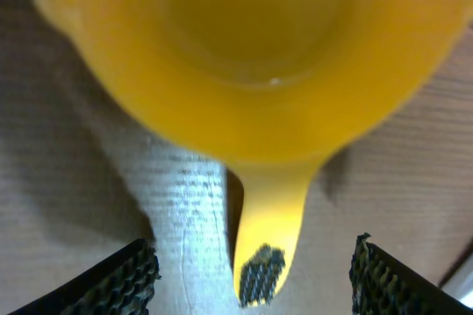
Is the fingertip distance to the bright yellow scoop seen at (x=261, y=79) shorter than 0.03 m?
Nope.

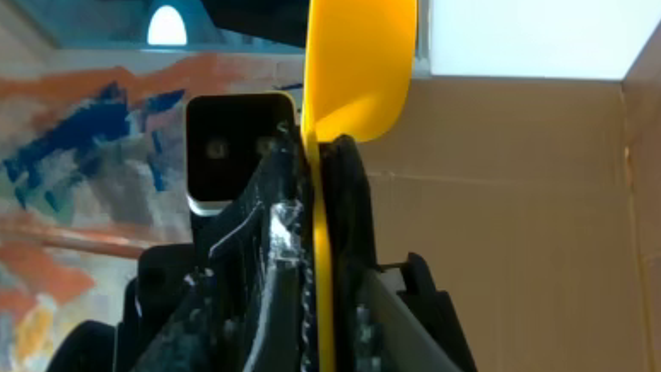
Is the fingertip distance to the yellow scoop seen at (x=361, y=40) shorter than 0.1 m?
Yep.

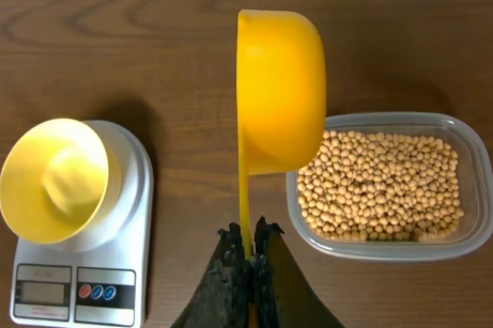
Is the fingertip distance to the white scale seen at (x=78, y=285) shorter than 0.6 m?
Yep.

